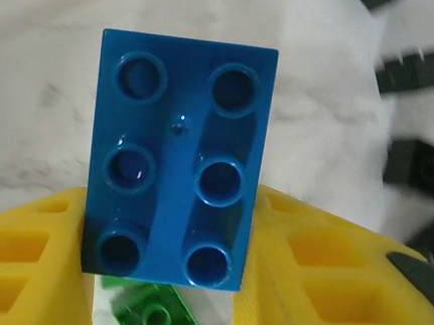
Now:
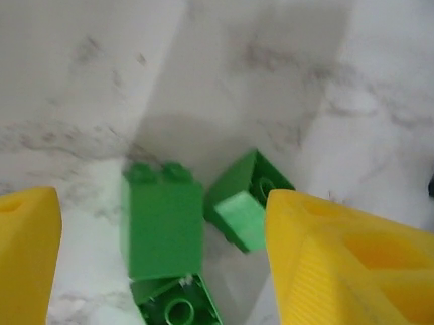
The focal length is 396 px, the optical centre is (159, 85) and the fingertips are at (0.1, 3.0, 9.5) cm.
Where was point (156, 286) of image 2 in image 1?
[132, 296]
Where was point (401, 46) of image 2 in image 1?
[331, 53]
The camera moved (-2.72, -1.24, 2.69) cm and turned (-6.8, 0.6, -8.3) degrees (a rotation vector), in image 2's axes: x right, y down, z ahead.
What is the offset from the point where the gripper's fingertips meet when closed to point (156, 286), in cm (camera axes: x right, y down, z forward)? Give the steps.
In image 1: (132, 296)
Lens distortion: small
With the camera's turn undone = (132, 296) rotated by (6.8, -0.6, 8.3) degrees = (104, 233)
Parallax in y = 233 − 286 = -53 px
Pixels from centre = 233 − 85 = 148 px
Depth = (focal length × move down − pixels from centre × move ahead) ÷ parallax = (396 × (-1.24) − 148 × 2.69) ÷ (-53) = (-491.04 − 398.12) ÷ (-53) = -889.16 ÷ (-53) = 16.8 cm
Right of the camera = (x − centre x) × depth ÷ focal length = (156 − 159) × 16.8 ÷ 396 = -0.1 cm
Down from the camera = (y − centre y) × depth ÷ focal length = (286 − 85) × 16.8 ÷ 396 = 8.5 cm
Offset = (right, down, depth) − fingertips = (-0.1, 8.5, 16.8) − (0.1, 3.0, 9.5) = (-0.2, 5.5, 7.3) cm
Between the fingers? no
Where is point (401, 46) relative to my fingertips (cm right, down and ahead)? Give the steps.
In image 1: (331, 53)
Lens distortion: small
With the camera's turn undone = (331, 53) rotated by (6.8, -0.6, 8.3) degrees = (335, 31)
Parallax in x = 335 − 401 = -66 px
Pixels from centre = 335 − 159 = 176 px
Depth = (focal length × move right − pixels from centre × move ahead) ÷ parallax = (396 × (-2.72) − 176 × 2.69) ÷ (-66) = (-1077.12 − 473.44) ÷ (-66) = -1550.56 ÷ (-66) = 23.5 cm
Right of the camera = (x − centre x) × depth ÷ focal length = (401 − 159) × 23.5 ÷ 396 = 14.4 cm
Down from the camera = (y − centre y) × depth ÷ focal length = (46 − 85) × 23.5 ÷ 396 = -2.3 cm
Offset = (right, down, depth) − fingertips = (14.4, -2.3, 23.5) − (0.1, 3.0, 9.5) = (14.3, -5.3, 14.0) cm
Between the fingers? no
